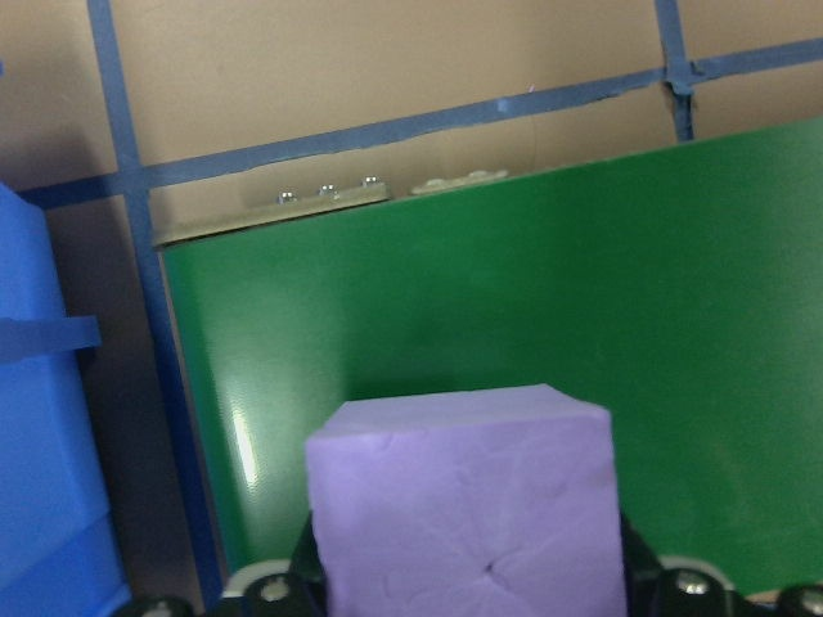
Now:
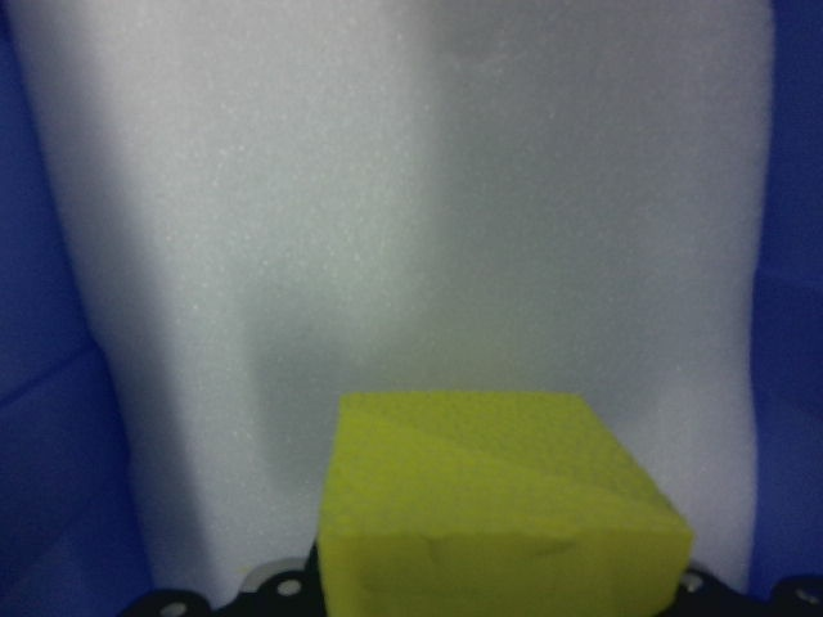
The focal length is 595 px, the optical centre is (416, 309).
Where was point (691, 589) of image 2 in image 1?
on the gripper
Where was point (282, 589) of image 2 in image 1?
on the gripper
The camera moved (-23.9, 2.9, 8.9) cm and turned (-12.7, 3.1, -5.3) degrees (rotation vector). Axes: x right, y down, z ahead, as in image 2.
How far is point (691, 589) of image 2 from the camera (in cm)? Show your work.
Same point in image 1: it moves with the camera, so can't triangulate
Depth ≈ 10.6 cm
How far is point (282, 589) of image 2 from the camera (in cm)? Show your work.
Same point in image 1: it moves with the camera, so can't triangulate
Depth ≈ 10.9 cm
